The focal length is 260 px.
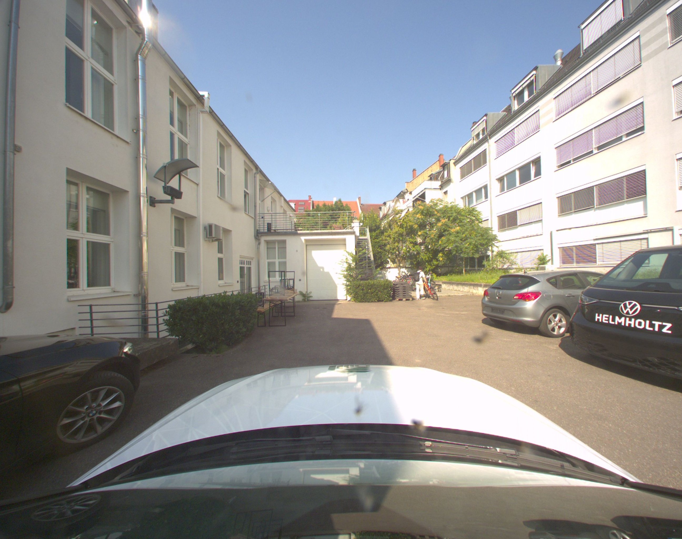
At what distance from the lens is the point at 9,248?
3.89 meters

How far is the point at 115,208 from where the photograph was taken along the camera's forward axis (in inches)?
241

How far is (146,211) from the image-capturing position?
6.48 meters

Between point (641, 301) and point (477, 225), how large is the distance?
62.7 feet

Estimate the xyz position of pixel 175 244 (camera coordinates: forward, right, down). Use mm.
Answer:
(8620, -5762, -794)

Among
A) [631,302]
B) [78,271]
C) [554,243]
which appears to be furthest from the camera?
[554,243]

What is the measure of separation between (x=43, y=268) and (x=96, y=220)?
8.11ft

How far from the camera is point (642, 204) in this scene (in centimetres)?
1177

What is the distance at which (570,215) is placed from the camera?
15.1 metres

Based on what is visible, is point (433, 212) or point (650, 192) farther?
point (433, 212)

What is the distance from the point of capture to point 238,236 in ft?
41.0

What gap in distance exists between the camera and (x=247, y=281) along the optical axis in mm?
13595

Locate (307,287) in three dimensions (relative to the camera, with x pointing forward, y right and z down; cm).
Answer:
(1558, -234, 115)

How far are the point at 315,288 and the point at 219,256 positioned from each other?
602cm

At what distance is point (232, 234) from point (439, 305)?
9.88 m

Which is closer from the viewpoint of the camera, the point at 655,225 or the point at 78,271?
the point at 78,271

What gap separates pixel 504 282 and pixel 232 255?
1073cm

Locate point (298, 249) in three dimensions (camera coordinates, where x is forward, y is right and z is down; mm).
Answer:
(14940, -2787, -1089)

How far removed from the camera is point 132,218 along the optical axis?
622 centimetres

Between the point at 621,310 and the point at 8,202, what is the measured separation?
357 inches

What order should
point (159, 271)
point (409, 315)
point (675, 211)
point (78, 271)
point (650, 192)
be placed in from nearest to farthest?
1. point (78, 271)
2. point (159, 271)
3. point (409, 315)
4. point (675, 211)
5. point (650, 192)

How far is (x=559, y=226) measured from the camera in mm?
15732

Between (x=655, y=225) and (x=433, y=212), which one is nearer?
(x=655, y=225)
